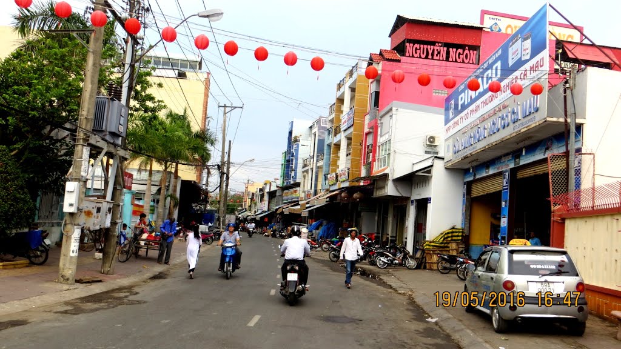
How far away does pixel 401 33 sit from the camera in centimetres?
3850

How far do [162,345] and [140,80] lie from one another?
14.9 meters

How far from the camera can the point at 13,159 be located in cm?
1415

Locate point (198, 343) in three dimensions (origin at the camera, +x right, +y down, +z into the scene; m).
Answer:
(-1.59, 2.39, 7.42)

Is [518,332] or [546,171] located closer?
[518,332]

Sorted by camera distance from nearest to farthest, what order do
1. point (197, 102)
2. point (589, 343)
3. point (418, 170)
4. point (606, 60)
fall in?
point (589, 343), point (418, 170), point (606, 60), point (197, 102)

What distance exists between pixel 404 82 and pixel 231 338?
31.3 metres

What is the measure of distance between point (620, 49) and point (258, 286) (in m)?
30.9

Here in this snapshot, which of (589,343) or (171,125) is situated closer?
(589,343)

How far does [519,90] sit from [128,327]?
12.2 m

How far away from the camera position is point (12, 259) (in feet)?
49.6

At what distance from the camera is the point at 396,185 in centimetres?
3091

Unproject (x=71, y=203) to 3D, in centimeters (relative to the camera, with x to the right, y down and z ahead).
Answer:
(-595, 72, 1309)

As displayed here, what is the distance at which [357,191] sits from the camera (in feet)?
124

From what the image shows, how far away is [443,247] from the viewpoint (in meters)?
23.9

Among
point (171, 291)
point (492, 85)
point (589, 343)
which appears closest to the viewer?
point (589, 343)

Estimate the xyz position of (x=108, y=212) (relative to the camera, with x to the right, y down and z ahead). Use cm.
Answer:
(-580, 109, 1512)

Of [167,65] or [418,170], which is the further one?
[167,65]

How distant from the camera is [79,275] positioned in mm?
14656

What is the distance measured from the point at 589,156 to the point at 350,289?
24.8ft

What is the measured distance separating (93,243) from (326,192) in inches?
1198

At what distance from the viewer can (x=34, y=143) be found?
51.1ft

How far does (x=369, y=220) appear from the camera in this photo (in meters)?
40.1
